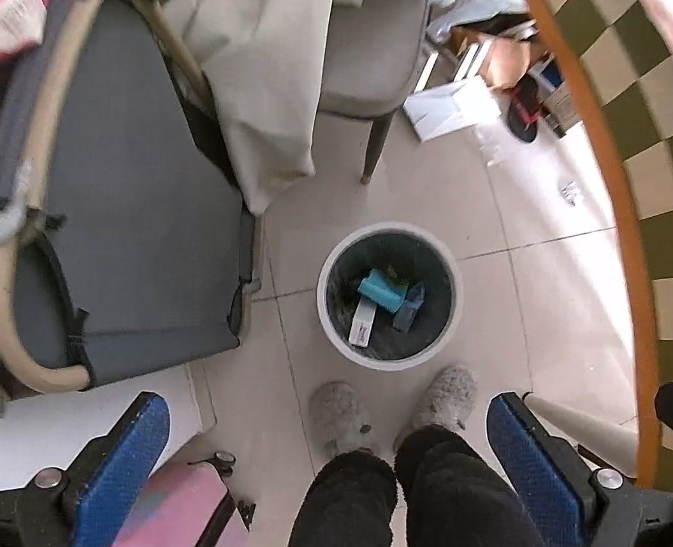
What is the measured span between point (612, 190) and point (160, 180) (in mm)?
558

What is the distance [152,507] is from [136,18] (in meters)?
0.704

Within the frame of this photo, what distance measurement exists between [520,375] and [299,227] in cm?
65.8

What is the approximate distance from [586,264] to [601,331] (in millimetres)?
192

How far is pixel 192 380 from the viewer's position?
0.813m

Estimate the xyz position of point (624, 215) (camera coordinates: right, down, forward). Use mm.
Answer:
(357, -73, 385)

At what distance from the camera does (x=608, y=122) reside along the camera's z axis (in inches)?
14.73

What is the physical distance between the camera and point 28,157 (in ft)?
0.645

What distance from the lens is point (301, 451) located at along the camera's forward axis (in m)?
0.855

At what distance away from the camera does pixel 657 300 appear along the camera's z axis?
352mm

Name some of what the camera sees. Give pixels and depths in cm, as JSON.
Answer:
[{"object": "teal box", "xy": [382, 288], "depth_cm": 72.1}, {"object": "grey folding cot", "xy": [118, 206], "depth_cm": 34.7}, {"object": "white carton", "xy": [362, 324], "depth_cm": 66.5}, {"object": "white round trash bin", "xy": [330, 320], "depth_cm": 63.8}, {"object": "chair", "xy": [373, 59], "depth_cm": 50.5}, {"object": "pink suitcase", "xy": [169, 537], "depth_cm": 48.5}]

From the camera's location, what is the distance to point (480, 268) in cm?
91.2

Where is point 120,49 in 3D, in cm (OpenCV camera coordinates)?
(-21.1, -22.3, 29.7)

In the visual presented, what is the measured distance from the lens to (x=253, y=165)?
0.680m

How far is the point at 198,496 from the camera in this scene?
634 mm

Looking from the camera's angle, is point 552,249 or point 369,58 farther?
point 552,249

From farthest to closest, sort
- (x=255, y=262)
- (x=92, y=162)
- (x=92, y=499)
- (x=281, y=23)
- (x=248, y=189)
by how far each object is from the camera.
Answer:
(x=255, y=262), (x=248, y=189), (x=281, y=23), (x=92, y=162), (x=92, y=499)

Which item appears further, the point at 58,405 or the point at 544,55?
the point at 544,55
